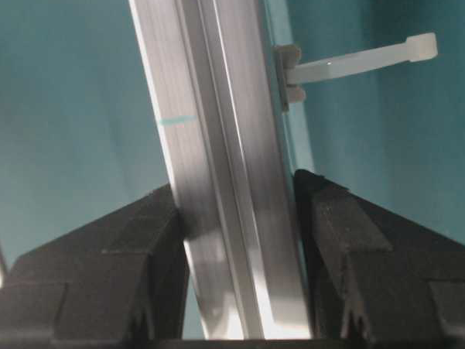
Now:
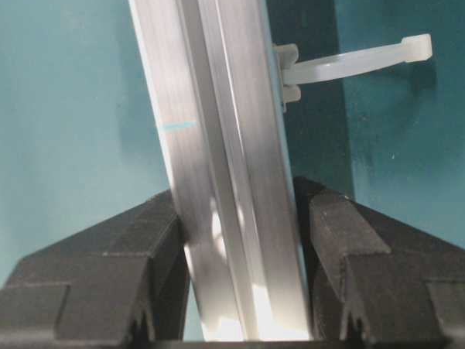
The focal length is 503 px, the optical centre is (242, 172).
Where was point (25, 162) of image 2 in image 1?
hidden
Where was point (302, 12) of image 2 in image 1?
out of view
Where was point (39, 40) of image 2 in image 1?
out of view
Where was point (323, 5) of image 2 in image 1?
out of view
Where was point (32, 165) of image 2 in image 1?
hidden
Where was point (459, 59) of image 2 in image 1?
out of view
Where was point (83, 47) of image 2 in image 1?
out of view
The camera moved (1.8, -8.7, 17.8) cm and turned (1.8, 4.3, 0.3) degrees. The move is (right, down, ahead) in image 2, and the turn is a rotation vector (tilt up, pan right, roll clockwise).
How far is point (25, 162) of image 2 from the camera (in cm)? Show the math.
Same point in image 1: hidden, so can't triangulate
Estimated depth: about 18.3 cm
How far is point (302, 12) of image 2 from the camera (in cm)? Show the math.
Same point in image 1: out of view, so can't triangulate
Estimated depth: about 16.0 cm
